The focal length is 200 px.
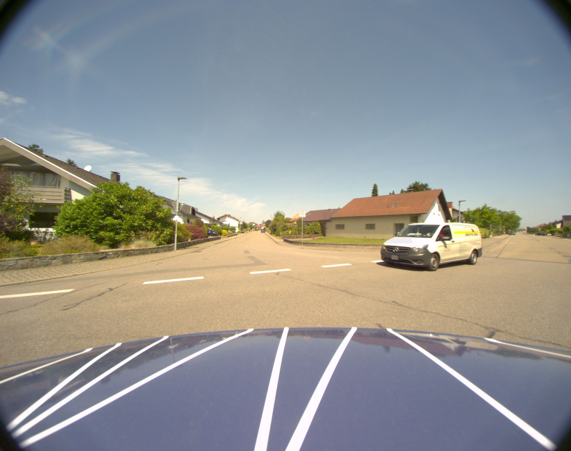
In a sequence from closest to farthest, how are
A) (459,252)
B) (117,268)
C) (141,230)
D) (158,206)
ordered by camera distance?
(459,252), (117,268), (141,230), (158,206)

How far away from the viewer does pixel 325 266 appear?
8844mm

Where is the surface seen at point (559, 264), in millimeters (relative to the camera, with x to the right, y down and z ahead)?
(13573, 1836, 9960)

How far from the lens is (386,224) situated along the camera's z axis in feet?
99.8

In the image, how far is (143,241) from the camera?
510 inches

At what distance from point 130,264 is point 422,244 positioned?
12.7 meters

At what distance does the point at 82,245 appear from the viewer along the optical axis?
33.0 feet

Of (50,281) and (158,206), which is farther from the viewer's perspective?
(158,206)

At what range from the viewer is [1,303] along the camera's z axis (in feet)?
14.9

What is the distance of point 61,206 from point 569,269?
2889 cm

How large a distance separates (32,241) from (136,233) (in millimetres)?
6150

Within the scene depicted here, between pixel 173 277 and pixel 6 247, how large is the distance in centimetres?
761

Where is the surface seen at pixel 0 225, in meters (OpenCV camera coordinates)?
(-11.90, -0.10, 8.35)

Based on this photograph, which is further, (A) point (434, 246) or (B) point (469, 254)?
(B) point (469, 254)

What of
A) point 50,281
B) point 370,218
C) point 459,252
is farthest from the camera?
point 370,218

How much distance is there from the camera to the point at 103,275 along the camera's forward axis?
7.52 metres

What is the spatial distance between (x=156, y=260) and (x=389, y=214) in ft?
92.2

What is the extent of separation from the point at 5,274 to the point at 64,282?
255cm

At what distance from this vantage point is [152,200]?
15.0 meters

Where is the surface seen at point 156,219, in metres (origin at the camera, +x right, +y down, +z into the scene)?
(-9.53, -0.57, 14.73)

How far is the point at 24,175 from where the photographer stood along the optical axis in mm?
14959

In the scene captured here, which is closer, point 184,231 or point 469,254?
point 469,254

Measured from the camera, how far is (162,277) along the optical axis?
6750mm
